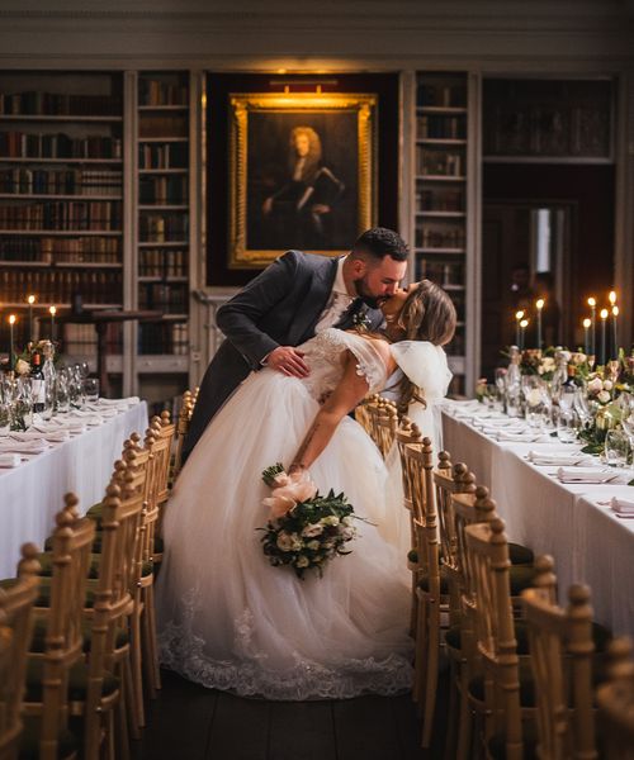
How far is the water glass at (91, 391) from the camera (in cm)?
653.9
